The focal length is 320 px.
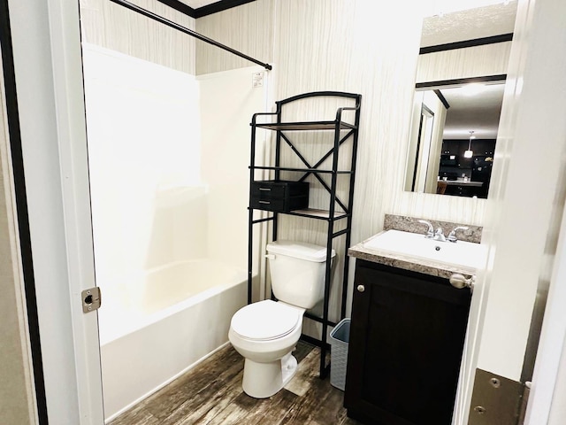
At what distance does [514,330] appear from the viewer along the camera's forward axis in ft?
1.21

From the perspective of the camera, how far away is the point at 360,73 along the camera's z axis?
75.4 inches

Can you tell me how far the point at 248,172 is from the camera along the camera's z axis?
2.42 metres

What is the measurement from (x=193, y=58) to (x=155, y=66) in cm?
42

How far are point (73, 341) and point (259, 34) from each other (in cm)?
222

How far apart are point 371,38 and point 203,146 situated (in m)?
1.53

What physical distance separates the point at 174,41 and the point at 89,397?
2.52 m

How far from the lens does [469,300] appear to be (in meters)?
1.21

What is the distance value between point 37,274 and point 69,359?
0.69 ft

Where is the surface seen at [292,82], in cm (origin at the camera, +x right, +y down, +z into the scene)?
(6, -90, 218)

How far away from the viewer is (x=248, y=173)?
95.8 inches

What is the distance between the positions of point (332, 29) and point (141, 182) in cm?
170

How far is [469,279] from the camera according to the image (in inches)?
45.6

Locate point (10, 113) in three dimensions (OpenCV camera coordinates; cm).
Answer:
(-47, -17, 54)

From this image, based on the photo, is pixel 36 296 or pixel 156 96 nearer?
pixel 36 296

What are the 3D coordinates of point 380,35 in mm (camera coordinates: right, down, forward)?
(561, -1013, 1812)

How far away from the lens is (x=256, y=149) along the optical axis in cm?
235

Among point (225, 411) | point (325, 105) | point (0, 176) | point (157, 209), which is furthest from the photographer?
point (157, 209)

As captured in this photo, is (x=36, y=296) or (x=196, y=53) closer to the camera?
(x=36, y=296)

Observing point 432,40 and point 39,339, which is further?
point 432,40

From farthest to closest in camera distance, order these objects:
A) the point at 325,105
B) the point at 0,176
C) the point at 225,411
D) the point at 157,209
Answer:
the point at 157,209, the point at 325,105, the point at 225,411, the point at 0,176

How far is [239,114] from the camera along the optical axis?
2.41 m

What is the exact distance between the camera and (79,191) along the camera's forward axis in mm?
655
